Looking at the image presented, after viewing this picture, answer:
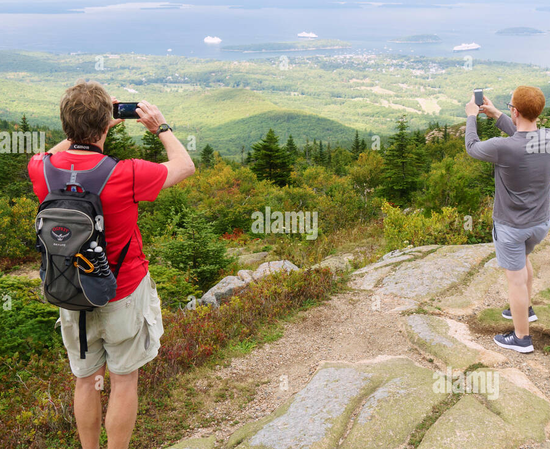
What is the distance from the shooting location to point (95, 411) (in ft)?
10.1

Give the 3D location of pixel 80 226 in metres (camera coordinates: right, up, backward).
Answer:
(-1.06, -0.01, -2.56)

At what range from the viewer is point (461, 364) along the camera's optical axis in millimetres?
4771

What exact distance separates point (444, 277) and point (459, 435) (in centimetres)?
436

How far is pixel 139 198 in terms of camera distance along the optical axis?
109 inches

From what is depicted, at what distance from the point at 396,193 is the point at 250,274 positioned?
25.6 m

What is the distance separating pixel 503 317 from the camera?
5.87 m

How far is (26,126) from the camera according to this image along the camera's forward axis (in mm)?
44592

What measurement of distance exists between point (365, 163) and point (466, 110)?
3791 cm

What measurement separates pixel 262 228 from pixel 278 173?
767 inches

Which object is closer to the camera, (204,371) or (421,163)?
(204,371)

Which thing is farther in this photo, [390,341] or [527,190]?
[390,341]

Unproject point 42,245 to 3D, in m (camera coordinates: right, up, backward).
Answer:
(-1.33, -0.12, -2.67)

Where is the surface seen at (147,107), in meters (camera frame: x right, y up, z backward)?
(-0.84, 0.77, -3.14)

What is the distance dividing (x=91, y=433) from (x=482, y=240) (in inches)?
345

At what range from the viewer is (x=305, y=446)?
3569mm

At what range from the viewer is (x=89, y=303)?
8.64ft

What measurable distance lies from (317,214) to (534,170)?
18487mm

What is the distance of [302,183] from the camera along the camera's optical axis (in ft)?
136

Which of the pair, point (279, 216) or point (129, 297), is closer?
point (129, 297)

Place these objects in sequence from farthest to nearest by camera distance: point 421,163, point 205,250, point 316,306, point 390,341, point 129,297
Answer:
1. point 421,163
2. point 205,250
3. point 316,306
4. point 390,341
5. point 129,297

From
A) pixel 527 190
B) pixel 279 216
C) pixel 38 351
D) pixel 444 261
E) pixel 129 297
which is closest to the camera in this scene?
pixel 129 297

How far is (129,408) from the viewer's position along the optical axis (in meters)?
3.01
